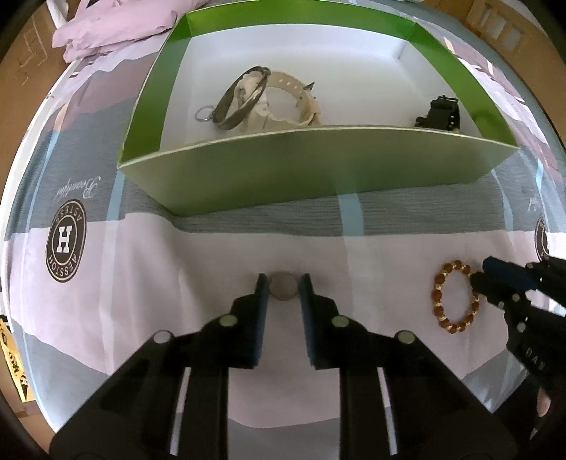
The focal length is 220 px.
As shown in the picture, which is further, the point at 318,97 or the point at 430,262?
the point at 318,97

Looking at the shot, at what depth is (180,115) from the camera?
0.151 m

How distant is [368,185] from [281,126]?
0.230ft

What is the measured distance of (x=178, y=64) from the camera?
0.437 feet

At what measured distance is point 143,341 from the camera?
10.4 cm

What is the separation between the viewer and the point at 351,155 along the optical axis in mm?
95

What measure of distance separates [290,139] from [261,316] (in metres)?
0.073

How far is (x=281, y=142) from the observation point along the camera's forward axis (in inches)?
3.13

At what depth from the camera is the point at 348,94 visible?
0.571 ft

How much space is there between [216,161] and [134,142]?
0.047 m

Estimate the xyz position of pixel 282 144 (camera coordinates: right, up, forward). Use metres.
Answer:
(0.000, 0.031, 0.081)

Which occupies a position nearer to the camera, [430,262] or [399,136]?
[399,136]

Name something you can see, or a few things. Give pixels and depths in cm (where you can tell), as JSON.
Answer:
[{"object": "dark bangle", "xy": [240, 99]}, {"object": "bracelet", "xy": [439, 283]}, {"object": "pink quilt", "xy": [117, 25]}, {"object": "green box", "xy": [318, 170], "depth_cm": 10.6}, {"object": "cream watch strap", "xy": [304, 105], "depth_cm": 15.3}, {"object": "small silver ring", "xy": [283, 288]}]

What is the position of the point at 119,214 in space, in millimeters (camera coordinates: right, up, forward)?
(-130, 8, 138)

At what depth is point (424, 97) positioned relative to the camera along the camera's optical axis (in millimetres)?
182

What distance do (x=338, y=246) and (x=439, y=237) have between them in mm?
87

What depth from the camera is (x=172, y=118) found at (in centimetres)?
13.4

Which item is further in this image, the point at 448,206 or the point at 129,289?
the point at 448,206
